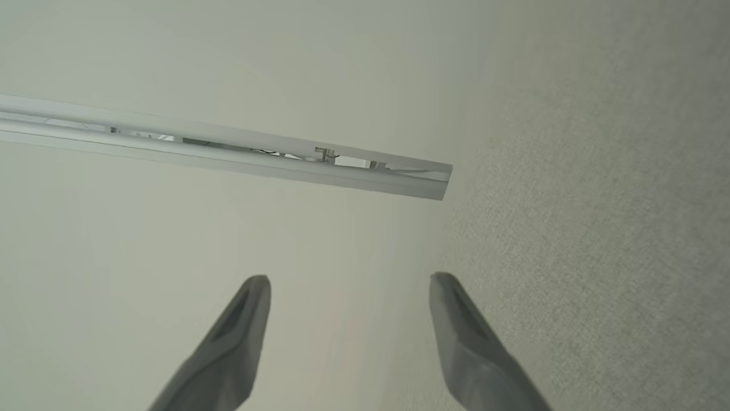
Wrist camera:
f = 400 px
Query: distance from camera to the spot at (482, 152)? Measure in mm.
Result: ~324 mm
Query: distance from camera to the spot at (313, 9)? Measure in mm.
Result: ~611 mm
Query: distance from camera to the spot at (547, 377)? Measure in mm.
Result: ~188 mm
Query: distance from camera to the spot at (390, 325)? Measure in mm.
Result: ~873 mm
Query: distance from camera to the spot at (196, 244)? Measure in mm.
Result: ~751 mm
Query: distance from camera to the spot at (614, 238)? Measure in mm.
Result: ~165 mm
